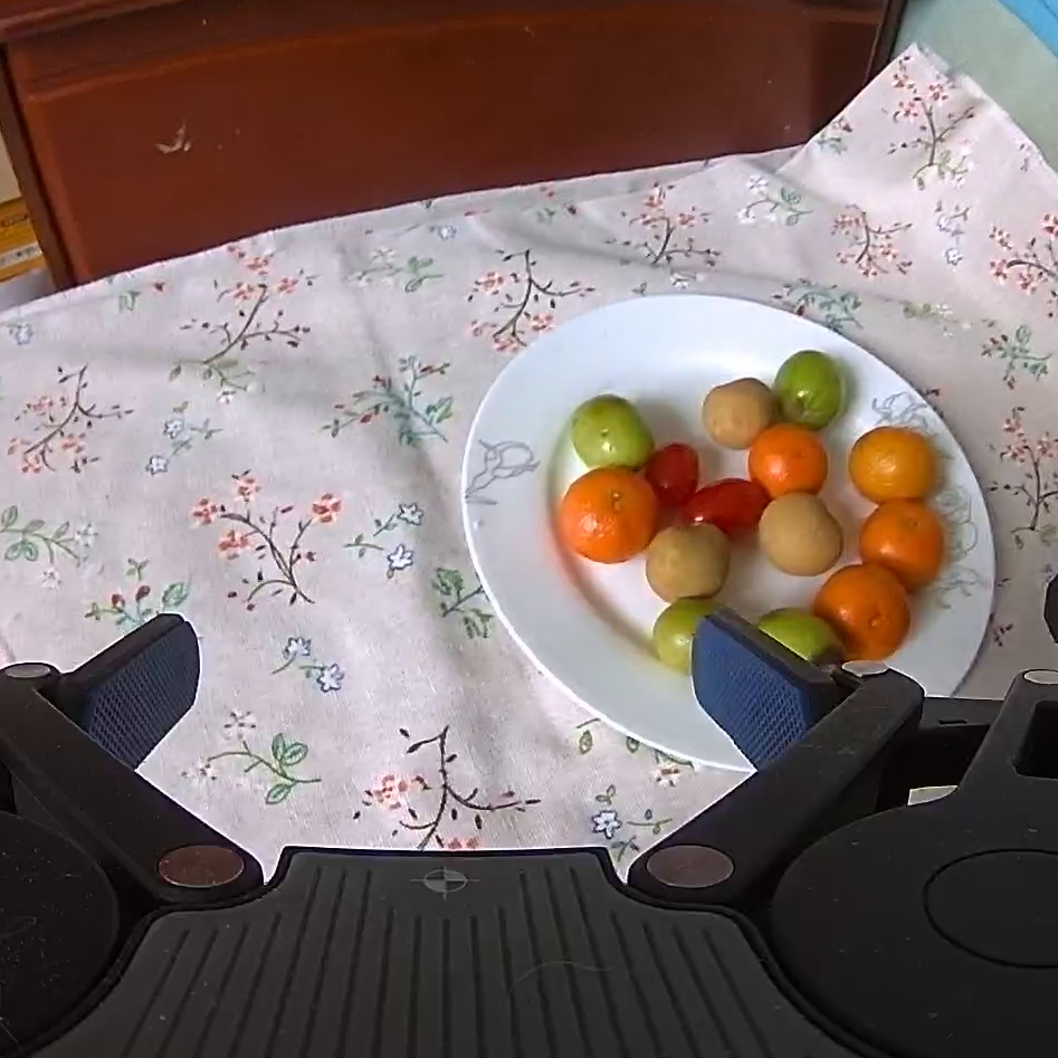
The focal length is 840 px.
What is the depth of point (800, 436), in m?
0.282
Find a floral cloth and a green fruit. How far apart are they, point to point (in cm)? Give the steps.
Floral cloth: pixel (231, 439), depth: about 31.5 cm
Green fruit: pixel (610, 434), depth: about 28.3 cm
Difference across the image: about 13.9 cm
Depth difference = 31.5 - 28.3 = 3.2 cm
Straight-line distance = sqrt(difference across the image^2 + depth difference^2) = sqrt(13.9^2 + 3.2^2) = 14.3 cm
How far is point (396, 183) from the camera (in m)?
0.381
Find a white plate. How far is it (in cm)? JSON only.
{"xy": [579, 616], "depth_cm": 25.7}
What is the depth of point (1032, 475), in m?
0.306
